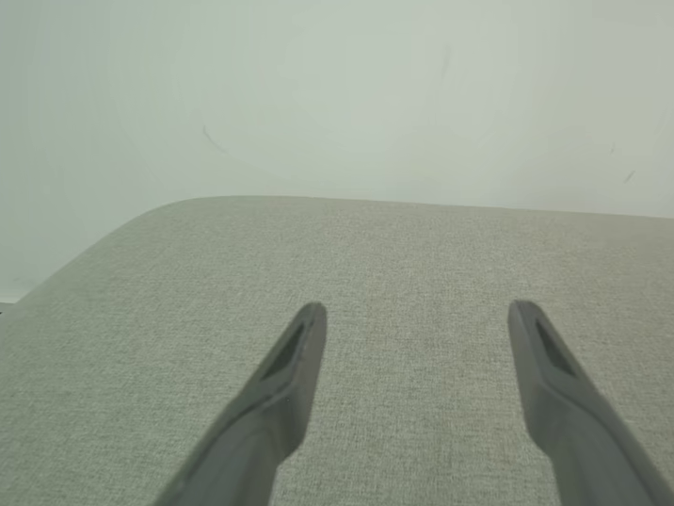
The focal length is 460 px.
**Question:** From this vantage point, how far off is the spot at 592,288?
**Answer:** 29.3 cm

**Question:** Depth ordering question: the spot at 621,262 in front of the spot at 341,17 relative to the camera? Reply YES or NO.
**Answer:** YES

**Question:** In the actual world, the spot at 307,231 is how far from the spot at 418,396?
**Answer:** 21.6 cm

**Question:** nearer the camera? the spot at 307,231 or the spot at 413,174
**Answer:** the spot at 307,231

**Question:** Give me the depth of the spot at 418,396.
**Answer:** 22.7 cm

**Question:** Would the spot at 409,91 be more than 25 cm from the camera in this shot? Reply YES or NO.
**Answer:** YES

